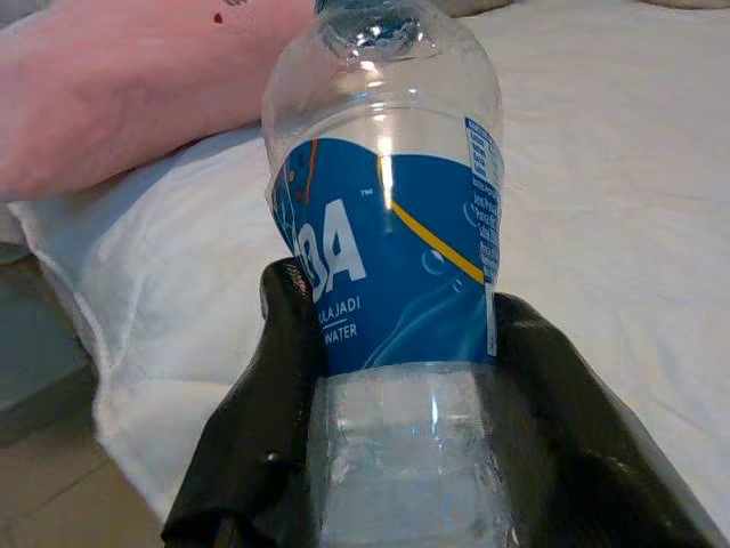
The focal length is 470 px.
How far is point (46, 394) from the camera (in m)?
0.932
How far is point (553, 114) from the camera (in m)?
0.515
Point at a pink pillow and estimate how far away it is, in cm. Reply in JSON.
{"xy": [112, 82], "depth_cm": 37.9}
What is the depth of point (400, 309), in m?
0.074
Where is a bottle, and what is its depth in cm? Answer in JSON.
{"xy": [383, 102], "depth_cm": 9.1}
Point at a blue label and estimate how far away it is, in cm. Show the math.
Position in the image: (391, 234)
Opposite edges: (384, 156), (398, 362)
Apparent size = √((398 − 384)² + (362 − 156)²) = 206 px
Actual size ≈ 3.6 cm
Distance from the camera = focal length × actual size ÷ apparent size = 470 × 3.6 ÷ 206 = 8.2 cm
